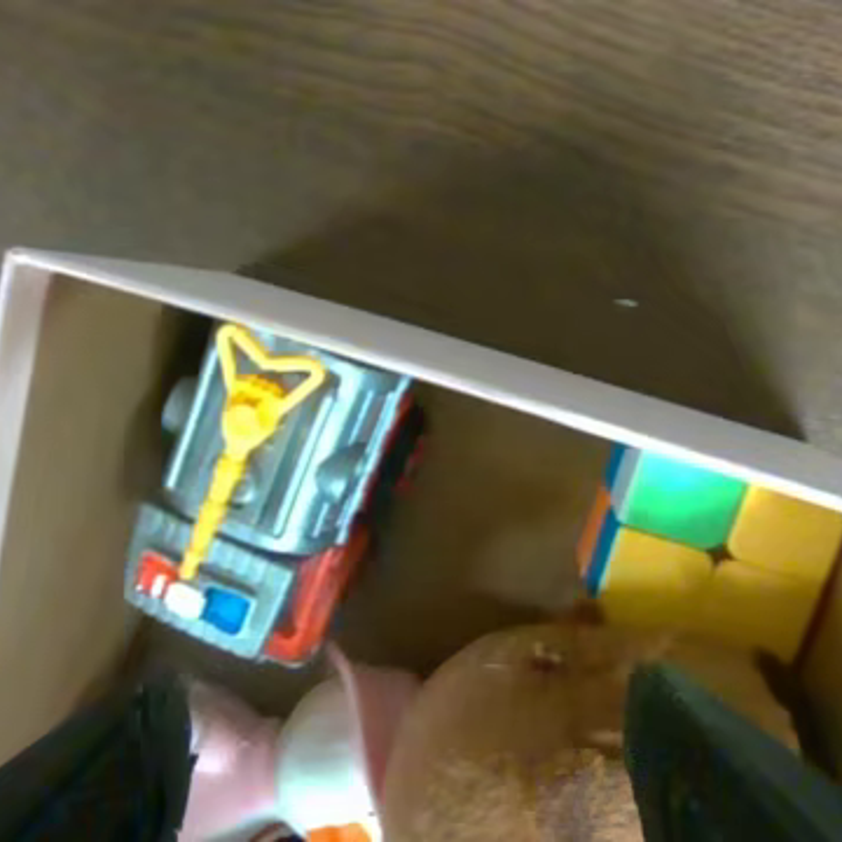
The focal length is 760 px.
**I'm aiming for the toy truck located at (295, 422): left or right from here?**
Left.

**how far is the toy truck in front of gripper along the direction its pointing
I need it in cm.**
8.5 centimeters.

